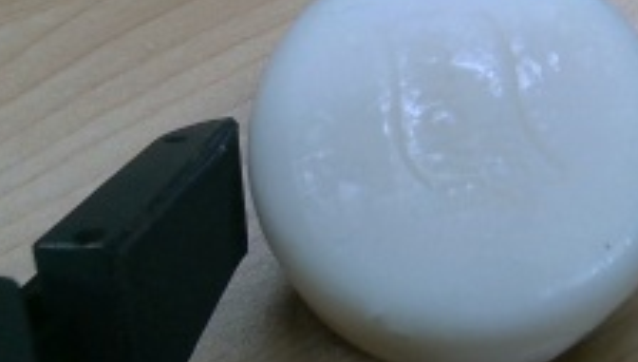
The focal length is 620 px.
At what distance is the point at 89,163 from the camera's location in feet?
0.434

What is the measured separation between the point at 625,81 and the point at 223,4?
9.1 centimetres

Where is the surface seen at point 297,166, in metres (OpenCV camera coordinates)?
(-0.003, -0.002, 0.087)

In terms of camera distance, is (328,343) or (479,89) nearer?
(479,89)

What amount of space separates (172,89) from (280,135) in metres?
0.055

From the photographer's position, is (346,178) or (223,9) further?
(223,9)

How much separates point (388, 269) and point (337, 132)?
0.020 m

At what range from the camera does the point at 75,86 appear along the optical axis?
5.47 inches

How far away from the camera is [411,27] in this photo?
9.0cm

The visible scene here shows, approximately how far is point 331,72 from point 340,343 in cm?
5.0

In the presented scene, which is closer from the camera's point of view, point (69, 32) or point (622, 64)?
point (622, 64)

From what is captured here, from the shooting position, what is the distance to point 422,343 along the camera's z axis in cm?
8.2

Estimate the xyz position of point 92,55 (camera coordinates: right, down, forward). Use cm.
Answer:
(-4.8, -2.8, 14.1)

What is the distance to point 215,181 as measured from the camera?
84 millimetres

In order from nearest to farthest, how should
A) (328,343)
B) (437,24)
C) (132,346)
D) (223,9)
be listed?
(132,346) < (437,24) < (328,343) < (223,9)

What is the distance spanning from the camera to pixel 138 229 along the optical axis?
0.070 m

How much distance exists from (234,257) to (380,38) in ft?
0.123

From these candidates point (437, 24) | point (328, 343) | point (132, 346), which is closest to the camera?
point (132, 346)

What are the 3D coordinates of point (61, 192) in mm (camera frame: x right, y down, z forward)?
(-49, 2, 131)

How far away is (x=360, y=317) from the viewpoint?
0.084 m

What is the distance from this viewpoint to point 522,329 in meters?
0.079

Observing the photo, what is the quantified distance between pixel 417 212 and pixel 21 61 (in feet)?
0.338

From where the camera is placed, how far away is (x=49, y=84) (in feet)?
0.460
